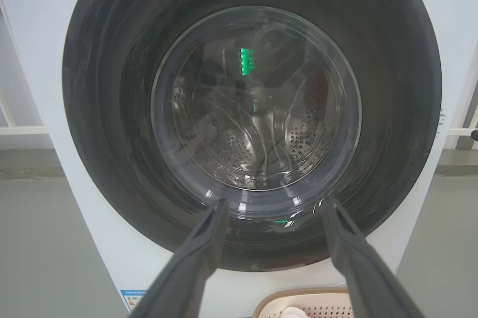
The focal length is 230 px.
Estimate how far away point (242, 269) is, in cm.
41.6
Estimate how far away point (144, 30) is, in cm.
25.9
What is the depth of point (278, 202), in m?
0.42
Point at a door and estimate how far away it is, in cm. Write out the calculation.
Position in the image: (389, 143)
Edge pixels: (71, 135), (434, 135)
Size in the image = 434 − 71 = 363 px
Actual size ≈ 47.2 cm
Distance = focal length × actual size / size in the image = 230 × 47.2 / 363 = 29.9 cm
